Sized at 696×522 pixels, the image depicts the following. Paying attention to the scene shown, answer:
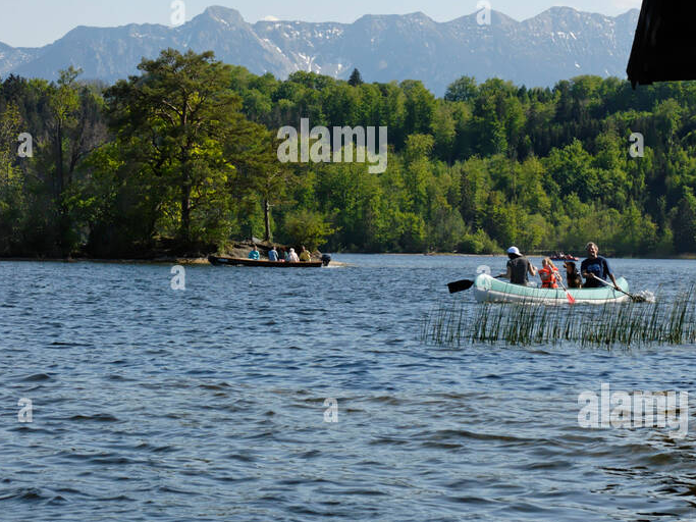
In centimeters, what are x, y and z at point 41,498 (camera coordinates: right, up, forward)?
(-284, -219, 1168)

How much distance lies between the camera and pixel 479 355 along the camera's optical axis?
26.5 metres

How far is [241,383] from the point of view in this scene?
21.3 metres

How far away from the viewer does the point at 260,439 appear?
15117mm

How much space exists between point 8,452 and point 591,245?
28.3 metres

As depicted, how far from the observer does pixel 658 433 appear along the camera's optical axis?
50.0ft

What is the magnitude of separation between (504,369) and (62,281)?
143 ft

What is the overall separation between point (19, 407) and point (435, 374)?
7839 millimetres

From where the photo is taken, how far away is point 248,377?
73.1 ft

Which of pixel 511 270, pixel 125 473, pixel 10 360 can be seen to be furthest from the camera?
pixel 511 270

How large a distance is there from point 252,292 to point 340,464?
45414mm

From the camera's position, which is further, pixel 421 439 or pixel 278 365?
pixel 278 365

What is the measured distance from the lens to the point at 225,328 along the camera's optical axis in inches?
1375

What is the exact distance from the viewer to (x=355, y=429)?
52.2ft

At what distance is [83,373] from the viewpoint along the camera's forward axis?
22.5 meters

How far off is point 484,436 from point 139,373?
9173mm

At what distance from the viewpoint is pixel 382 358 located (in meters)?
26.2

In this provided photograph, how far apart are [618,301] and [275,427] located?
25.5 m

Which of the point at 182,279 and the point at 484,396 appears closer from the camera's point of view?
the point at 484,396

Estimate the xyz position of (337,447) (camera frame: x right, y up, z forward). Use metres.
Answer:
(-0.12, -2.14, 14.55)

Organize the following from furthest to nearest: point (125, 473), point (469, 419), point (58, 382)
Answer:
point (58, 382) → point (469, 419) → point (125, 473)

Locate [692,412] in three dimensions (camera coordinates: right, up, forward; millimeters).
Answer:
(4663, -2043, 17117)
